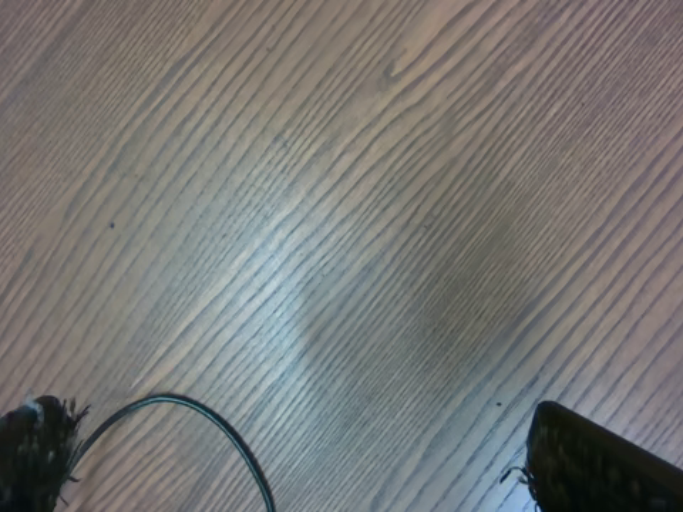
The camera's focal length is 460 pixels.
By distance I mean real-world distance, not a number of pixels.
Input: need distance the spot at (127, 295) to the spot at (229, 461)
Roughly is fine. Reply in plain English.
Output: The distance separating the spot at (127, 295) and the spot at (229, 461) is roughly 13 centimeters.
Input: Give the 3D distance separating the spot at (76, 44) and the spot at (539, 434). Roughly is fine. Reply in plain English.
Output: The vector from the spot at (76, 44) to the spot at (539, 434) has a length of 37 centimeters.
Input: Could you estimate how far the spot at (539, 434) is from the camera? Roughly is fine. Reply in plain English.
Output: From the viewpoint of this photo, the spot at (539, 434) is 10 centimeters away.
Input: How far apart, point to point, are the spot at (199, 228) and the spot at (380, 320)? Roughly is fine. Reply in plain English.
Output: A straight line from the spot at (199, 228) to the spot at (380, 320) would be 14 centimeters long.
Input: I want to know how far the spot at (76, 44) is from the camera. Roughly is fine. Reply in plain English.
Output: The spot at (76, 44) appears at a camera distance of 32 centimeters.
